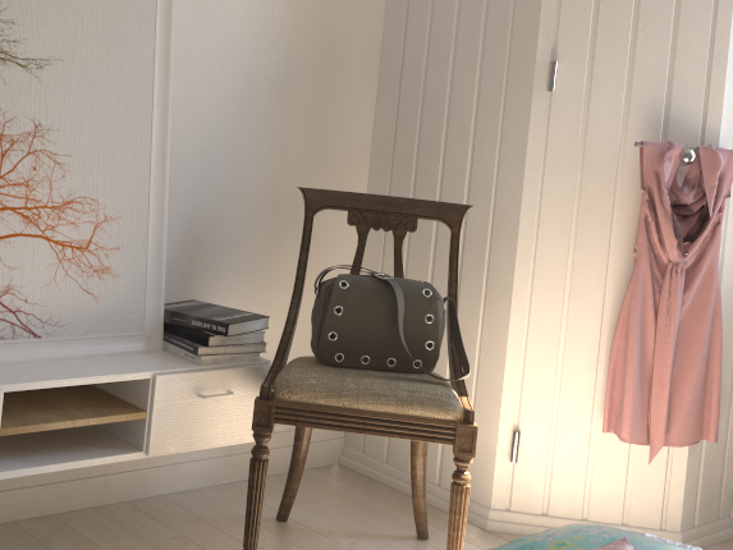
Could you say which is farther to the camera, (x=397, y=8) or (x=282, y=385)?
(x=397, y=8)

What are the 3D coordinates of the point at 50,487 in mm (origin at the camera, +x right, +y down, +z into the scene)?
(-814, 544, 2965)

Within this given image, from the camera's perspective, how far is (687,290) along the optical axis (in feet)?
10.4

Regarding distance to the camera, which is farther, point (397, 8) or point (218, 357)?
point (397, 8)

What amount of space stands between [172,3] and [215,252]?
73 centimetres

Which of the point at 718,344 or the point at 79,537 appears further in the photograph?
the point at 718,344

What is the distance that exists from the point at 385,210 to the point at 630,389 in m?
0.80

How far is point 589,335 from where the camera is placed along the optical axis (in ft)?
10.6

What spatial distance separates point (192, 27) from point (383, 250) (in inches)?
37.9

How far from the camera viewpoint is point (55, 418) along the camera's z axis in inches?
102

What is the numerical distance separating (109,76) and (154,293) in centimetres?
57

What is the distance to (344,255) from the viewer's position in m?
3.58

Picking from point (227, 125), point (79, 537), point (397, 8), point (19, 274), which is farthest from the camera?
point (397, 8)

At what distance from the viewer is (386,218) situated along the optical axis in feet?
10.2

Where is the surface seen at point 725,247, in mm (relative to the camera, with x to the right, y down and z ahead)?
(999, -83, 3243)

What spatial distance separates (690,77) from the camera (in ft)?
10.2

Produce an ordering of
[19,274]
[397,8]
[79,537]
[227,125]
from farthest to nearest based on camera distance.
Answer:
[397,8] > [227,125] > [79,537] > [19,274]

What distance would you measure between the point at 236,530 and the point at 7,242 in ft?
3.21

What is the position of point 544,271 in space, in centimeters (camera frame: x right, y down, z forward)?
(49, -1, 319)

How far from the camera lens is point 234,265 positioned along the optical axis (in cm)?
327

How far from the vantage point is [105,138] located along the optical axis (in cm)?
279

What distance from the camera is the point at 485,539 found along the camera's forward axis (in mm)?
3210

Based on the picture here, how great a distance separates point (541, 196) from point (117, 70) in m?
1.21
